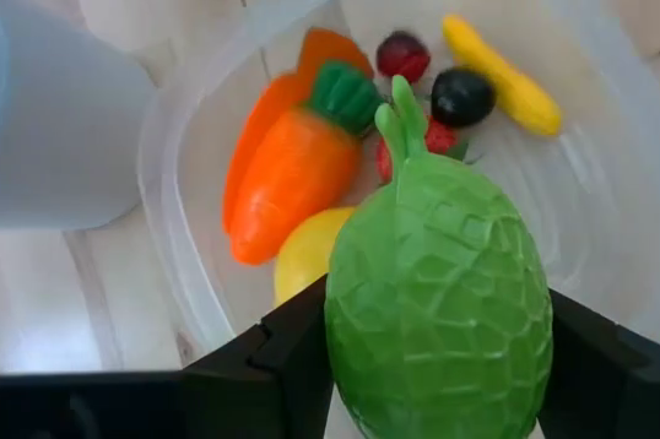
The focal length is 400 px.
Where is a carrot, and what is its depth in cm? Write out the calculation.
Pixel: (303, 167)
Edge pixels: (231, 248), (373, 85)
Size in pixels = √((373 - 231)² + (248 - 85)²) = 216 px
Physical size ≈ 9.9 cm
Depth = focal length · physical size / size in pixels = 400 · 9.9 / 216 = 18.3 cm
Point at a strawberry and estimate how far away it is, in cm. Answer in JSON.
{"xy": [439, 136], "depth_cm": 18.2}
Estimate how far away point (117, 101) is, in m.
0.185
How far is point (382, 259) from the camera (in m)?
0.072
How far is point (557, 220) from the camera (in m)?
0.201
